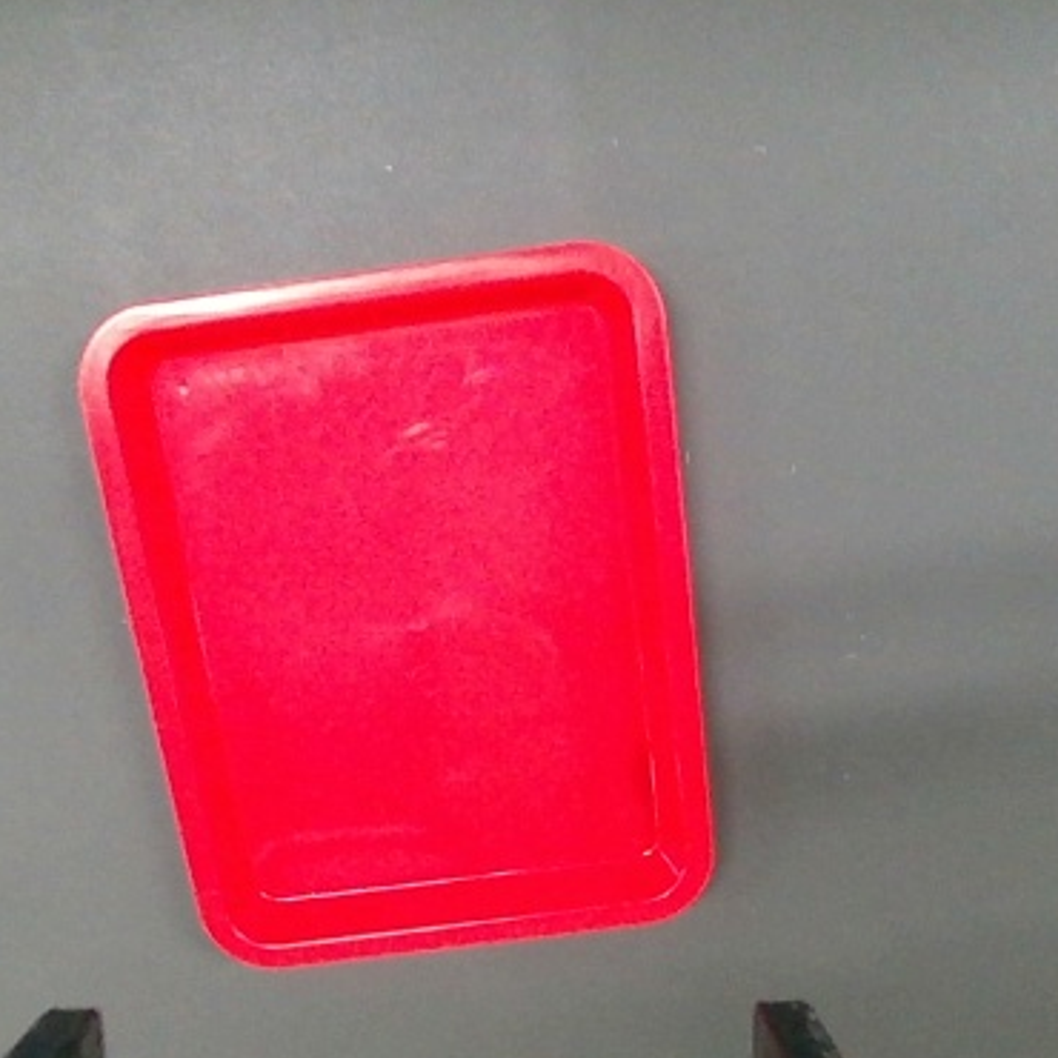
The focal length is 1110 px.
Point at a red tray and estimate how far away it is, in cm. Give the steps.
Location: (398, 576)
Opposite edges: (362, 275), (458, 946)
Apparent size = √((458 − 362)² + (946 − 275)²) = 678 px
True size ≈ 33.9 cm
Depth = focal length × true size / apparent size = 1110 × 33.9 / 678 = 55.5 cm
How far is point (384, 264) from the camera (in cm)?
51.0
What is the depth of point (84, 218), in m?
0.504
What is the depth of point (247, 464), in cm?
53.3
